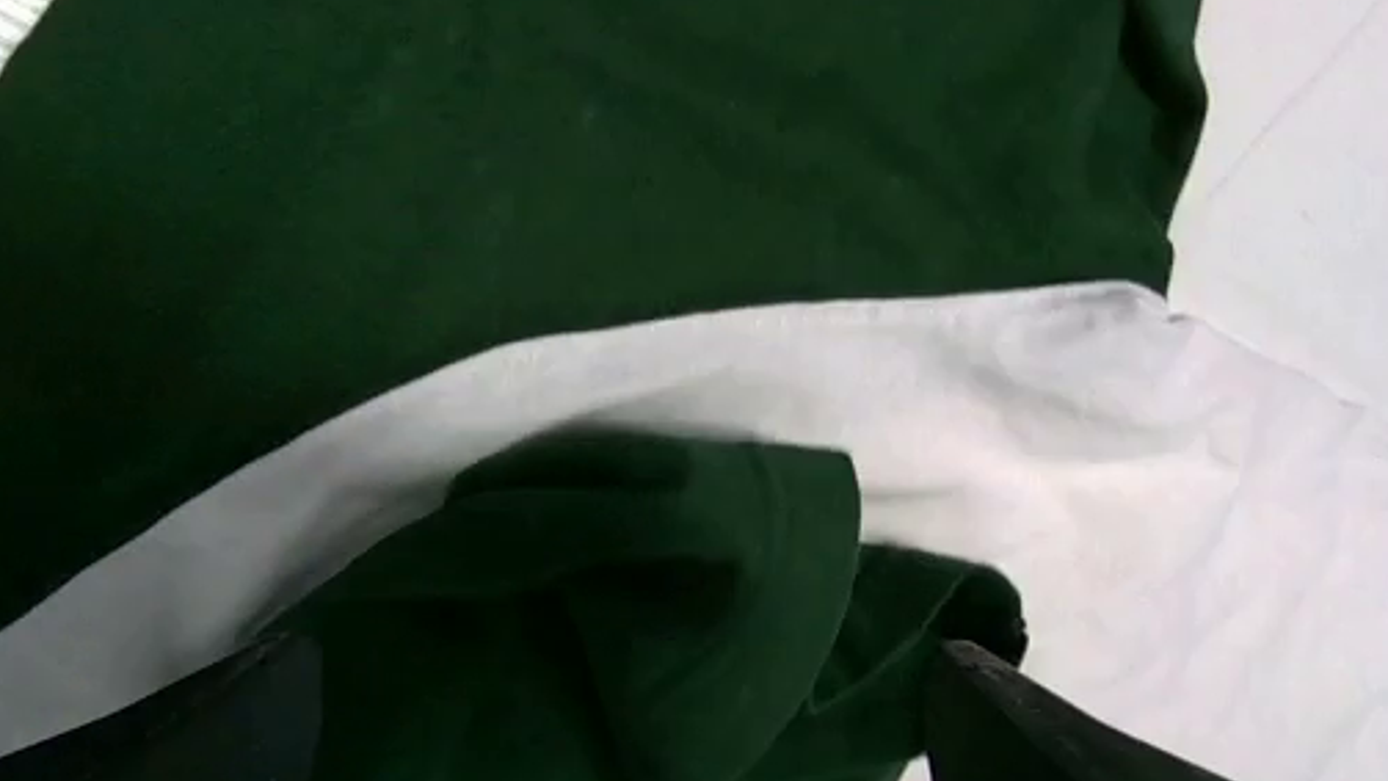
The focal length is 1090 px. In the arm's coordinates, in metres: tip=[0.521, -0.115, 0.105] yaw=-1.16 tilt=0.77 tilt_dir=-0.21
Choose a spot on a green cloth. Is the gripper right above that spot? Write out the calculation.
Green cloth: at (625, 683)
Spot straight below the gripper: (455, 540)
Offset right in the image ≈ 0.032 m
Offset up in the image ≈ -0.034 m
Image right, in the arm's axes = (cos(yaw), sin(yaw)) = (cos(-1.16), sin(-1.16)) = (0.399, -0.917)
Image up, in the arm's axes = (-sin(yaw), cos(yaw)) = (0.917, 0.399)
Move = offset right × image right + offset up × image up = 0.032 × (0.399, -0.917) + (-0.034) × (0.917, 0.399) = (-0.018, -0.043) m
Goal = tip + move = (0.521, -0.115) + (-0.018, -0.043) = (0.503, -0.158) m
Length of the move = √((-0.018)² + (-0.043)²) = 0.047 m
Lined up (within 0.02 m)? 0.047 ≥ 0.02, so no
